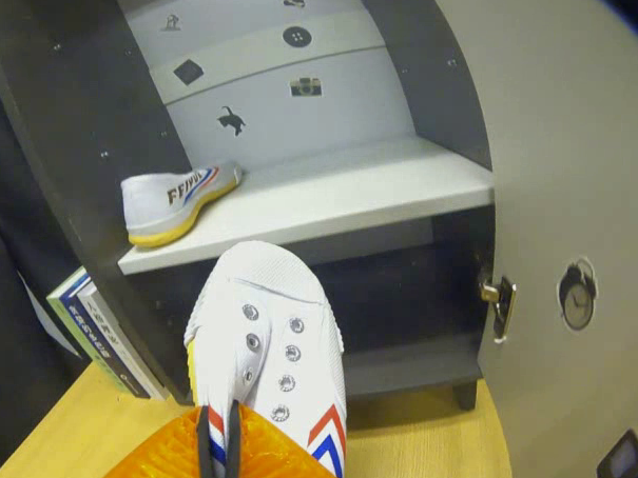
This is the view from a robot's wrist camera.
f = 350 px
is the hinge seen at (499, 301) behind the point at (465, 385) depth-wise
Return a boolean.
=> false
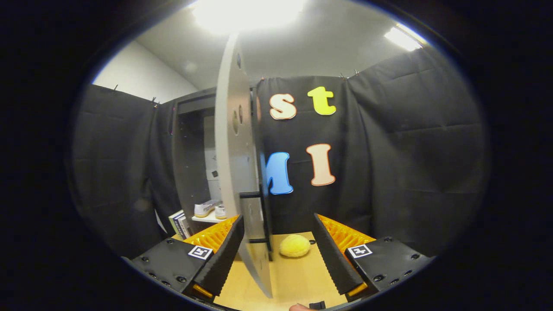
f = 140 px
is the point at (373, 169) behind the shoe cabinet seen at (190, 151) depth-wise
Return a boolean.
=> true
